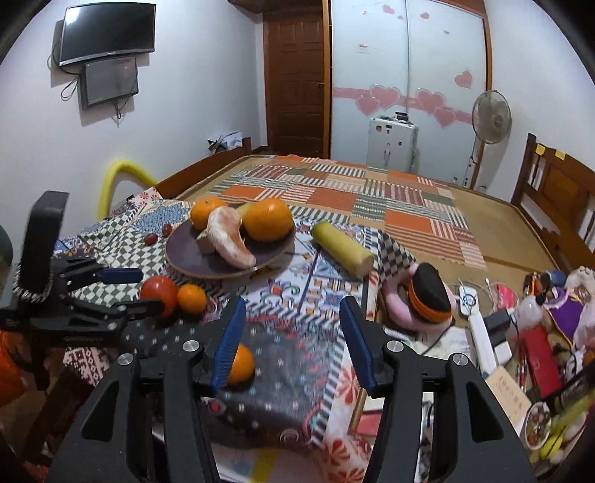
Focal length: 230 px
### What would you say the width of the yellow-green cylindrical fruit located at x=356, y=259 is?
Around 0.033 meters

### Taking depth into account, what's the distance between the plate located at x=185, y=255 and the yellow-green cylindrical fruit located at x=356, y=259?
Around 0.231 meters

